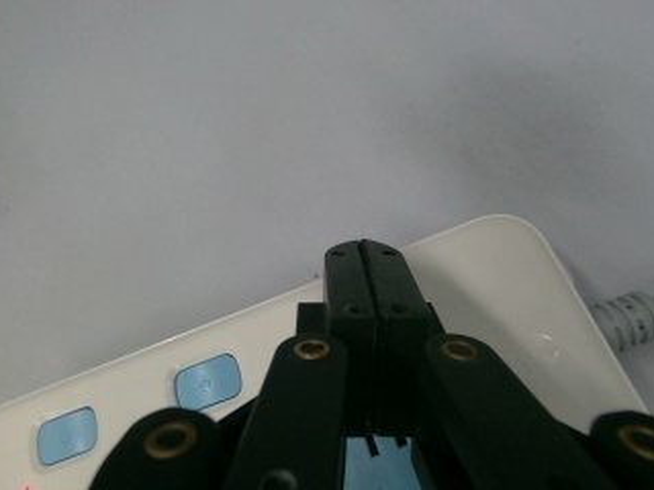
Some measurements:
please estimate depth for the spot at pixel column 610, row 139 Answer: Approx. 143 millimeters
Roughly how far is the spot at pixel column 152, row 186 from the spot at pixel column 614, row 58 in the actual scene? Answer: Approx. 175 millimeters
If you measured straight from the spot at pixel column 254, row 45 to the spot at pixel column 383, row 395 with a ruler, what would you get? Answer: Approx. 167 millimeters
